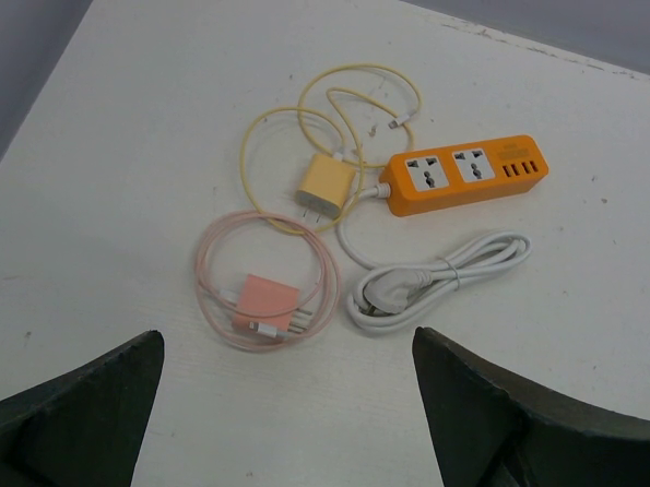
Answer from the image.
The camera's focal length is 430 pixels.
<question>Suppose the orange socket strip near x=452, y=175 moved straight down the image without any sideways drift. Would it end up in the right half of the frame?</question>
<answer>Yes</answer>
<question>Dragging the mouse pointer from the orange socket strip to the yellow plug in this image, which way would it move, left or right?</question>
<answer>Left</answer>
